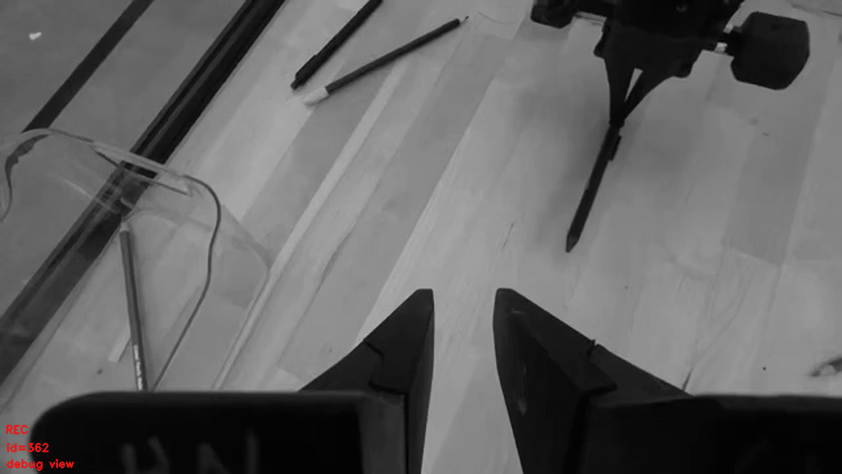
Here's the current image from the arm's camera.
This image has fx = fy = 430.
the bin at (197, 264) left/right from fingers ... 8.1 inches to the left.
